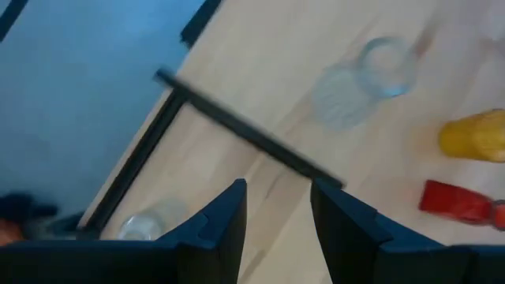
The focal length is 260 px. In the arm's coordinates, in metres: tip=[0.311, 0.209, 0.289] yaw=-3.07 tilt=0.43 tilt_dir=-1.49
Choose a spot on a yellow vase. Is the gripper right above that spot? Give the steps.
Yellow vase: pixel (472, 135)
Where the gripper would land: (263, 172)
Offset right in the image: about 0.282 m
Offset up in the image: about 0.051 m
Image right, in the arm's axes = (cos(yaw), sin(yaw)) = (cos(-3.07), sin(-3.07)) = (-0.997, -0.072)
Image up, in the arm's axes = (-sin(yaw), cos(yaw)) = (0.072, -0.997)
Move = offset right * image right + offset up * image up = 0.282 * (-0.997, -0.072) + 0.051 * (0.072, -0.997) = (-0.277, -0.071) m
New position = tip + move = (0.311, 0.209) + (-0.277, -0.071) = (0.034, 0.138) m
Distance to move = sqrt((-0.277)^2 + (-0.071)^2) = 0.286 m
Lined up (within 0.02 m)? 0.286 >= 0.02, so no
